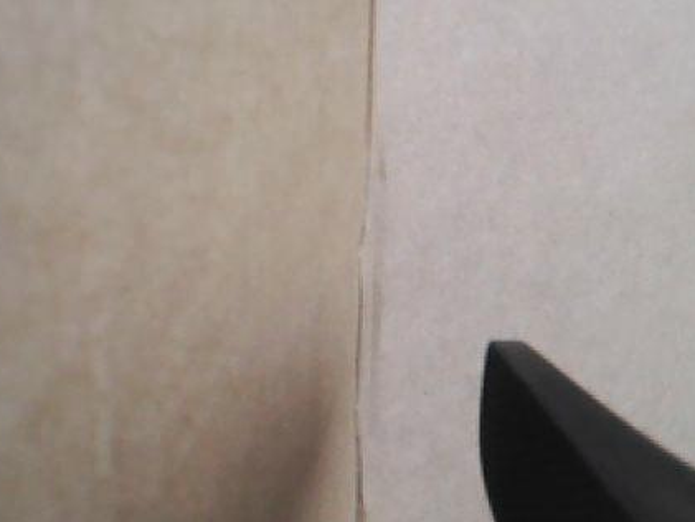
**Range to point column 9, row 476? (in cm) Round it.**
Approx. 9 cm

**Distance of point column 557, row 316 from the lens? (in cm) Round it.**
Approx. 19 cm

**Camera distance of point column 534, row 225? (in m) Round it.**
Approx. 0.17 m

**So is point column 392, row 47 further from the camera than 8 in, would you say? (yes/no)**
No

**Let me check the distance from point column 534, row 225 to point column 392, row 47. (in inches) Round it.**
Approx. 2 in

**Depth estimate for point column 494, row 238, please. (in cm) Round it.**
Approx. 17 cm

